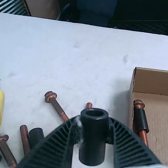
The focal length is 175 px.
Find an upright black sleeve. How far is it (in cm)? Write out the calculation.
Position in the image: (94, 128)
Edge pixels: (88, 165), (96, 108)
Size in the image = √((96 − 88)² + (165 − 108)²) = 58 px
Actual size ≈ 4.1 cm
Distance from the camera = focal length × actual size / size in the image = 175 × 4.1 / 58 = 12.4 cm
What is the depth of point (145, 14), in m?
0.614
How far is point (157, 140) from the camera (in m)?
0.245
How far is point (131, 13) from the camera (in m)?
0.607
